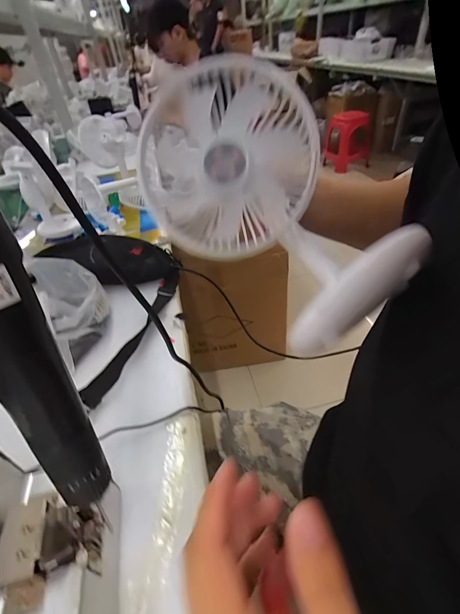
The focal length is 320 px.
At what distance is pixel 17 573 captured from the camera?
0.653 ft

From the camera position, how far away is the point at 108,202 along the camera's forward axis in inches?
34.06

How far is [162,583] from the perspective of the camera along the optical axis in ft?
0.85

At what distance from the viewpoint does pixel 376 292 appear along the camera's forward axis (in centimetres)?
17.3

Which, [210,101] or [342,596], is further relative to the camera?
[210,101]

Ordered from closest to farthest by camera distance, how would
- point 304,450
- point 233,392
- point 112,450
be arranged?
1. point 112,450
2. point 304,450
3. point 233,392

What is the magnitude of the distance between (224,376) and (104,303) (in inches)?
37.14

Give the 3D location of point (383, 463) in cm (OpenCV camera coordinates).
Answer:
(15.7, 16.0, 32.5)

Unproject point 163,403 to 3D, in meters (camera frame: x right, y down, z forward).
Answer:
(-0.095, 0.136, 0.449)

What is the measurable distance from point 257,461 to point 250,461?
0.01 m

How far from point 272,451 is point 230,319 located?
29.28 inches

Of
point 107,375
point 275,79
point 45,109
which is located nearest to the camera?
point 275,79

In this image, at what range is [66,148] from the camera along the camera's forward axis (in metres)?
1.65

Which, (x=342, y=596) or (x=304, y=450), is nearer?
(x=342, y=596)

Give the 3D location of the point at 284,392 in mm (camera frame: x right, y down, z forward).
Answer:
(244, 381, 1418)

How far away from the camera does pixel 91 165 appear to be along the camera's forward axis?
1078mm

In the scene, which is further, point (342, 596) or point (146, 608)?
point (146, 608)

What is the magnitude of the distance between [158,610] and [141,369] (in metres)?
0.27

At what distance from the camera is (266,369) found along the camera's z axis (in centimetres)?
141.8

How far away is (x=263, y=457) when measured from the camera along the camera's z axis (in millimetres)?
505

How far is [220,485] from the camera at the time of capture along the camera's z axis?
171 mm

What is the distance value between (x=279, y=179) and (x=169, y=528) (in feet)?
1.05

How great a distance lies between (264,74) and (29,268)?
42.0 centimetres
